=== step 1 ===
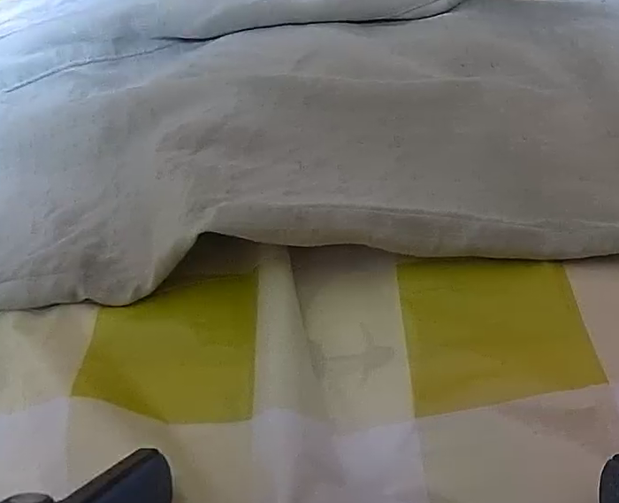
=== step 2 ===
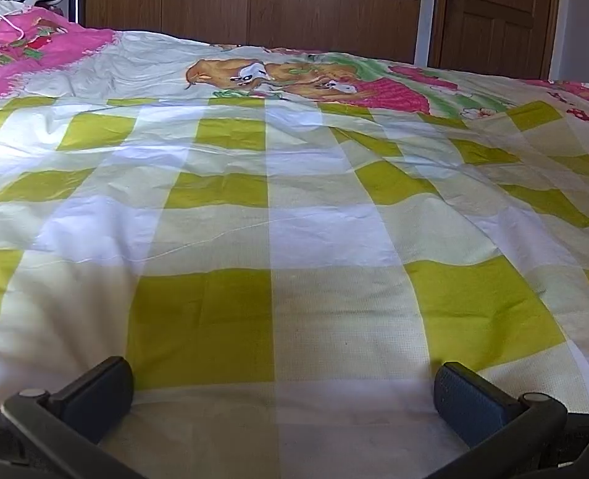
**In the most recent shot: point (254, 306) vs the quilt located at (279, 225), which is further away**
The quilt located at (279, 225).

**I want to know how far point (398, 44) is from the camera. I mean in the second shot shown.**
About 210.9 centimeters.

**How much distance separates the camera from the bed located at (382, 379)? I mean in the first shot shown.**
About 18.7 centimeters.

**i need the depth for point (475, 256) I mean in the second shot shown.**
About 19.8 centimeters.

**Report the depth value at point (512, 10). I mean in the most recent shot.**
About 249.0 centimeters.

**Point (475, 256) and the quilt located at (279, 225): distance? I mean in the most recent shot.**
About 9.3 centimeters.

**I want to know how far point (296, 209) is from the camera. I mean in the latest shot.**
About 23.6 centimeters.

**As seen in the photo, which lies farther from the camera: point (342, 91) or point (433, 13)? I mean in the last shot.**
Point (433, 13).

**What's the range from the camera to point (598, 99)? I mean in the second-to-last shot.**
About 27.1 centimeters.

